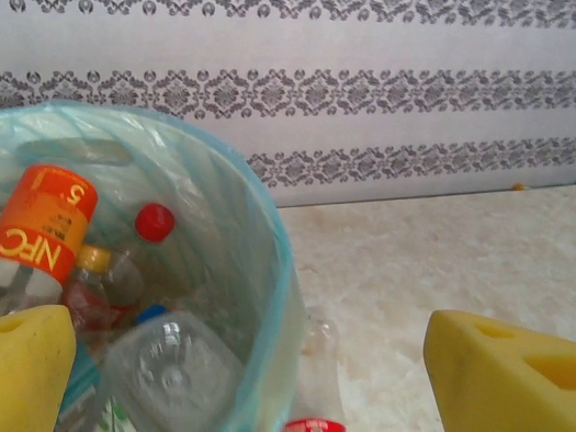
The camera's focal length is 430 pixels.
### how much left or right till im lined up with the orange-label bottle @ 40,229
Tell me briefly.
About 0.137 meters left, I think.

### Would the orange-label bottle @ 40,229 remain out ahead of the end effector after it moves 0.13 meters forward? Write 1 for yes and 0 for no.
1

